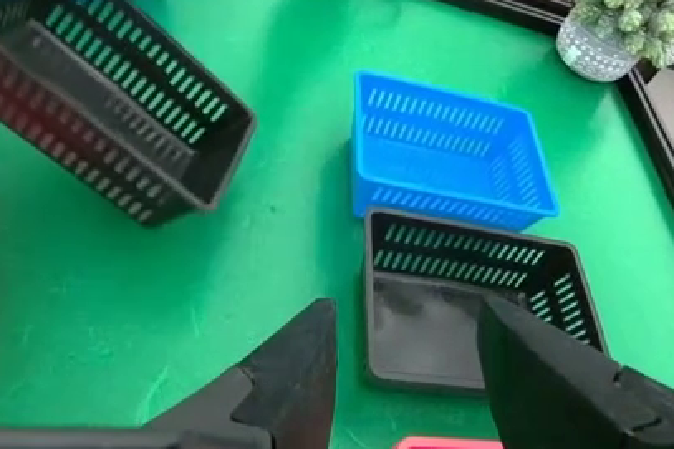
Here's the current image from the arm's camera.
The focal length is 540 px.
Q1. The black basket seen at <60, 58> sits on which side of the fingers, left or right?
A1. Left.

Q2. How far forward along the gripper's pointing direction does the black basket seen at <60, 58> sit relative to the gripper's fingertips? Answer in centimetres. A rough figure will do.
A2. Roughly 24 centimeters.

Q3. how far till the fingertips are even with the blue basket seen at <446, 146>
Answer in centimetres. A rough figure will do.
A3. Roughly 35 centimeters.

